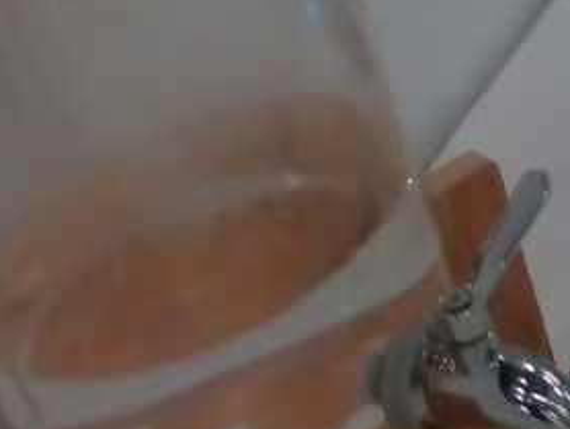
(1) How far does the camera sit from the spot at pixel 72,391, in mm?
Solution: About 375 mm
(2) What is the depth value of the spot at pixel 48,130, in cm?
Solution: About 34.4 cm
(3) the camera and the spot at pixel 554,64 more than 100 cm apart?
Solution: No
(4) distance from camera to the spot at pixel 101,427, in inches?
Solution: About 14.9 in
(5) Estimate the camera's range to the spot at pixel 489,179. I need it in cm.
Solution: About 42.1 cm
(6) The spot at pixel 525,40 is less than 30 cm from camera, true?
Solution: No
